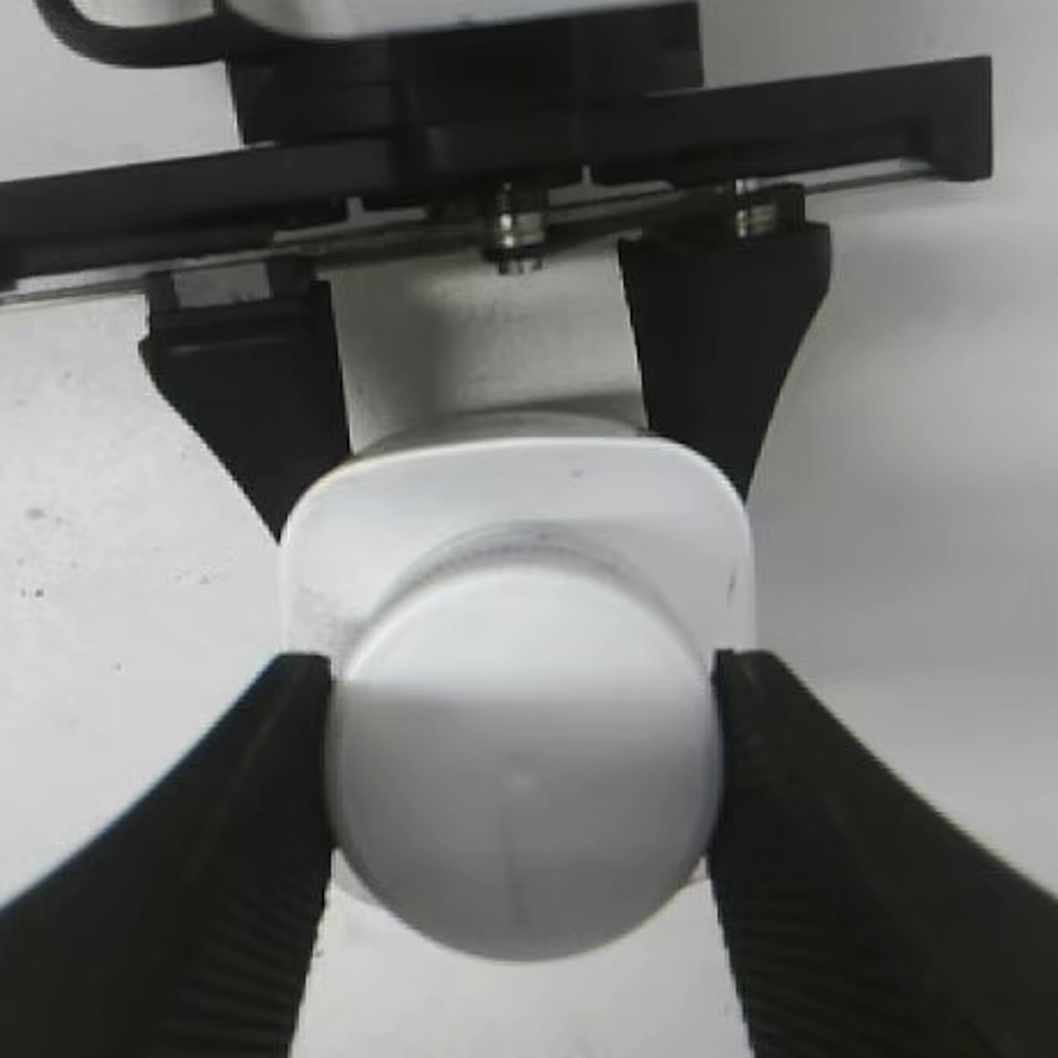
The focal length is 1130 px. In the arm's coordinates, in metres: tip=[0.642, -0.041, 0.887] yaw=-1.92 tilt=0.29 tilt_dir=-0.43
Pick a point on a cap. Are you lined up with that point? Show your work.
Cap: pixel (520, 787)
Going straight down, the gripper lands at: (525, 741)
Error right in the picture ≈ -0.001 m
Error up in the picture ≈ 0.004 m
Picture right, in the arm's axes = (cos(yaw), sin(yaw)) = (cos(-1.92), sin(-1.92)) = (-0.342, -0.940)
Picture up, in the arm's axes = (-sin(yaw), cos(yaw)) = (0.940, -0.342)
Move = error right × picture right + error up × picture up = -0.001 × (-0.342, -0.940) + 0.004 × (0.940, -0.342) = (0.004, 0.000) m
Goal = tip + move = (0.642, -0.041) + (0.004, 0.000) = (0.646, -0.041) m
Length of the move = √(0.004² + 0.000²) = 0.004 m
Lined up (within 0.02 m)? 0.004 < 0.02, so yes
